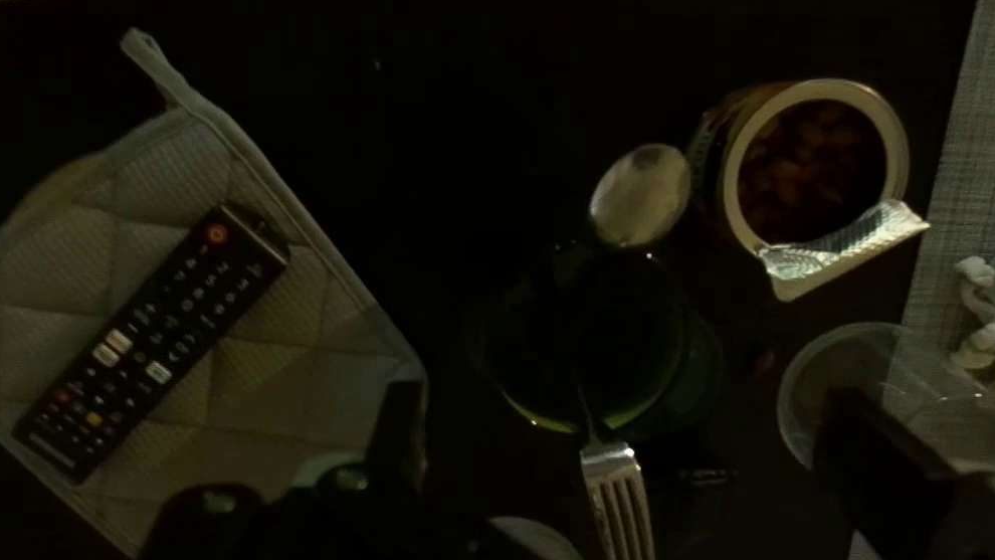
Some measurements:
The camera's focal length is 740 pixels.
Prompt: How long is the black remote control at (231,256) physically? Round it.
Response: 0.17m.

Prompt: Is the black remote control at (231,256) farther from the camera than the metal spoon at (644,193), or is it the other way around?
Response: The black remote control.

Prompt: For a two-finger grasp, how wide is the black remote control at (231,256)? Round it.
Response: 0.04m.

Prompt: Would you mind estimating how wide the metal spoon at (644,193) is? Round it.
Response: 0.04m.

